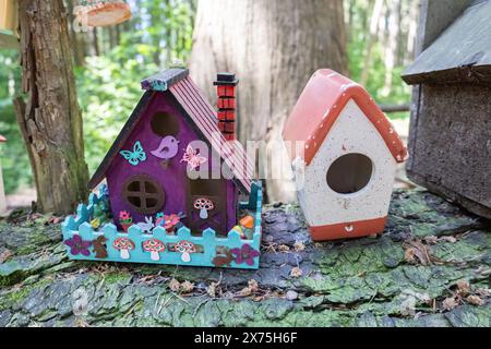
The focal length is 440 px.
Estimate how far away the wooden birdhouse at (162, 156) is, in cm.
37.8
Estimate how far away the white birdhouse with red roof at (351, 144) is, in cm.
38.5
